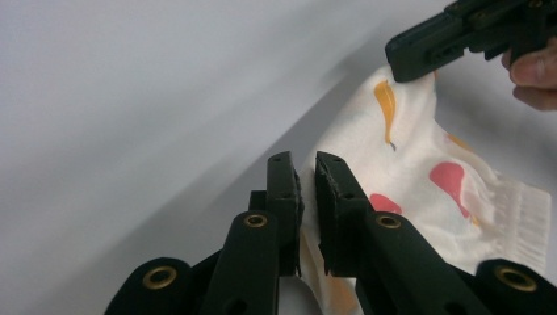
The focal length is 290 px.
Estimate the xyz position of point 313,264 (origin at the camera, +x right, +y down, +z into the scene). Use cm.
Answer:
(1.1, 3.3, 8.8)

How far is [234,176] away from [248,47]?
0.10 metres

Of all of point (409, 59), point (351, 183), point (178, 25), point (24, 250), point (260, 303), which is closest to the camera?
point (260, 303)

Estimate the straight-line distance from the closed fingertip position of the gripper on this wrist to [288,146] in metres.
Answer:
0.06

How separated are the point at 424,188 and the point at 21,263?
17.2 centimetres

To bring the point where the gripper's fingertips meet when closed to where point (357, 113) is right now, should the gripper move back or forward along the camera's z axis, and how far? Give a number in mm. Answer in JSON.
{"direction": "forward", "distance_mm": 26}

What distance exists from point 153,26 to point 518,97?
0.857 feet

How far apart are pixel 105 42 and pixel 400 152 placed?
183 mm

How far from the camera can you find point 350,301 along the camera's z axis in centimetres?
8.2

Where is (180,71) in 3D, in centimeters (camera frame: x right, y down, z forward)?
(-5.9, -5.2, 17.0)

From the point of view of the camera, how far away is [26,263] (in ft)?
0.34

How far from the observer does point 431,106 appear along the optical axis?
19.9 centimetres

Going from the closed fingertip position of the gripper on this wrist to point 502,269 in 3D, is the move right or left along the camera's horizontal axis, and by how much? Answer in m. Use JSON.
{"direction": "right", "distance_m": 0.034}

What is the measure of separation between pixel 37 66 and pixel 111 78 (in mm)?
33

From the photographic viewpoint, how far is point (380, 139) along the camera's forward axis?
156mm

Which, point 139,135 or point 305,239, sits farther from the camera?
point 139,135

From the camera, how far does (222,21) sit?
0.20 metres

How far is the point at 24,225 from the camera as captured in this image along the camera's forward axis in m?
0.11

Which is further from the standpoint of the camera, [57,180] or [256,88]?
[256,88]

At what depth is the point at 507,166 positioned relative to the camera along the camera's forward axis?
0.747 feet

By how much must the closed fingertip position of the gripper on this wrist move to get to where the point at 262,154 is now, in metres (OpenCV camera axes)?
(-0.019, -0.009, 0.047)

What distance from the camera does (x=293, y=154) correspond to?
167 millimetres

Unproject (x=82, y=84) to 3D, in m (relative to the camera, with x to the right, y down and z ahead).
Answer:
(-0.102, -0.038, 0.146)

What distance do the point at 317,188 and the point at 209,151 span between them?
7.7 centimetres

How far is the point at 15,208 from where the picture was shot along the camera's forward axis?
0.368 ft

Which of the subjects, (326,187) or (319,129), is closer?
(326,187)

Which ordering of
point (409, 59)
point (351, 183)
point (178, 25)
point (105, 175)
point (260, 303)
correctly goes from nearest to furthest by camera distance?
point (260, 303) → point (351, 183) → point (105, 175) → point (409, 59) → point (178, 25)
